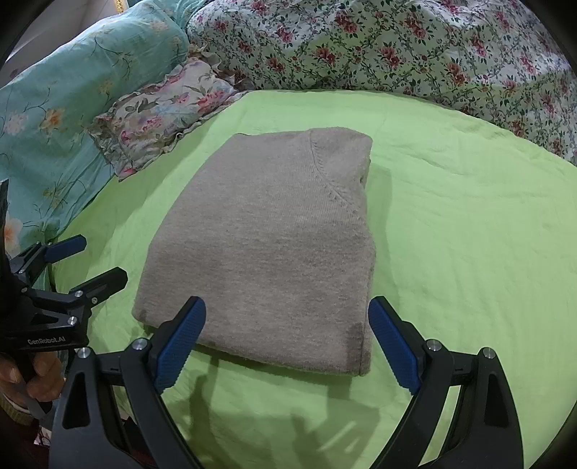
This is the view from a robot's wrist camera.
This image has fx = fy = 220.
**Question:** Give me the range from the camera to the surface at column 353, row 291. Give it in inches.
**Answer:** 5.9

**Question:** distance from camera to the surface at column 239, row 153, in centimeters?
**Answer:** 28.8

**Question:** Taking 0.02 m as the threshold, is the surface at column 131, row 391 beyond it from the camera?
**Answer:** Yes.

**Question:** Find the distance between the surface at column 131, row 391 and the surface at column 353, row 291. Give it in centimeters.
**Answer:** 14.3

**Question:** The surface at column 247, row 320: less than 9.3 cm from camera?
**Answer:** No.

